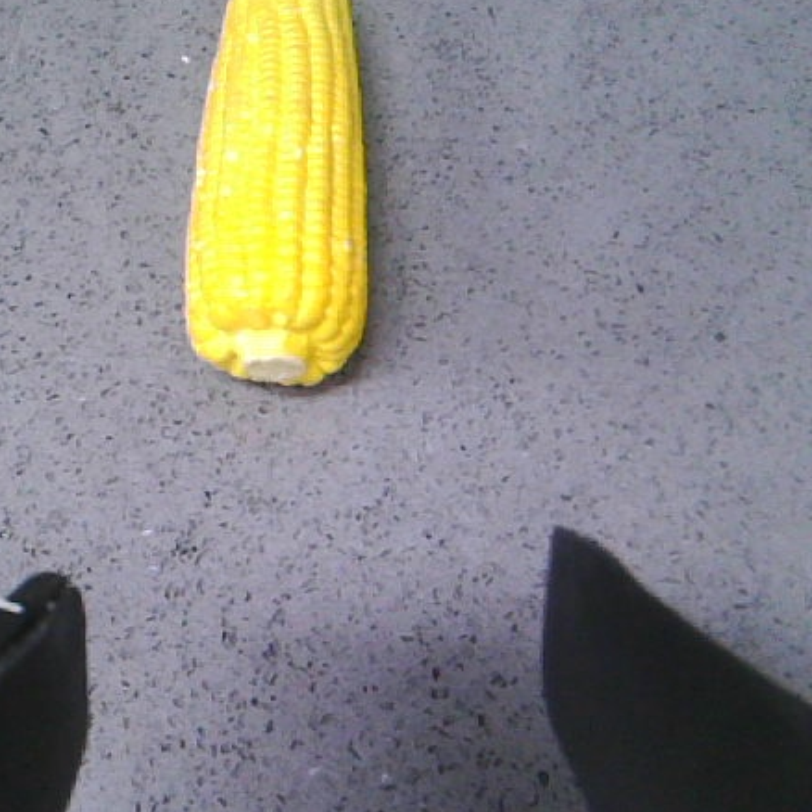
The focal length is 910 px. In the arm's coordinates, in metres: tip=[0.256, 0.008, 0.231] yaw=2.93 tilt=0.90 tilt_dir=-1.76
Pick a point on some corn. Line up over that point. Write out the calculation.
Corn: at (275, 173)
Spot straight below the gripper: (346, 775)
Error right in the picture: about -0.012 m
Error up in the picture: about 0.146 m
Picture right, in the arm's axes = (cos(yaw), sin(yaw)) = (cos(2.93), sin(2.93)) = (-0.978, 0.210)
Picture up, in the arm's axes = (-sin(yaw), cos(yaw)) = (-0.210, -0.978)
Move = error right * picture right + error up * picture up = -0.012 * (-0.978, 0.210) + 0.146 * (-0.210, -0.978) = (-0.019, -0.145) m
New position = tip + move = (0.256, 0.008) + (-0.019, -0.145) = (0.237, -0.137) m
Distance to move = sqrt((-0.019)^2 + (-0.145)^2) = 0.146 m
Already lined up (within 0.02 m)? 0.146 >= 0.02, so no
